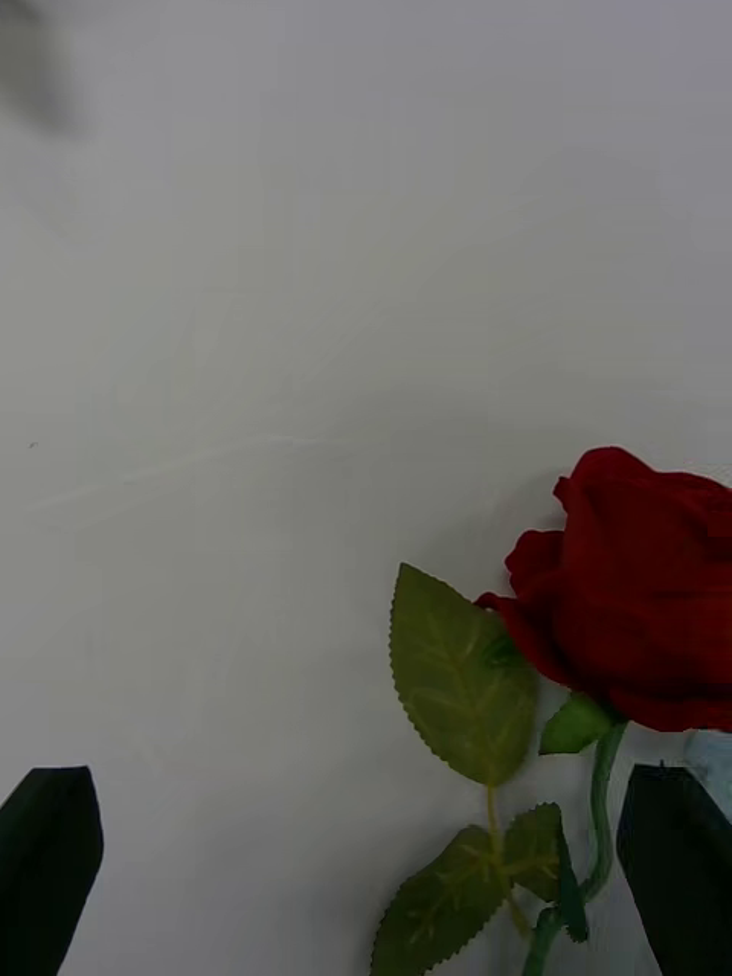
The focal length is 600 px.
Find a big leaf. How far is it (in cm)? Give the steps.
Location: (461, 679)
Opposite edges: (397, 584), (519, 764)
Span in pixels = sqrt((519 - 397)**2 + (764 - 584)**2) = 217 px
Real span ~ 7.0 cm
Depth = focal length * real span / span in pixels = 600 * 7.0 / 217 = 19.4 cm
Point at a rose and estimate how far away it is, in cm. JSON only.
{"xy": [636, 595], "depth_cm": 13.9}
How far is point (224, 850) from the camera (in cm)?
18.7
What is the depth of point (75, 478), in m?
0.194
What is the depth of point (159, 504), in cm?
19.5
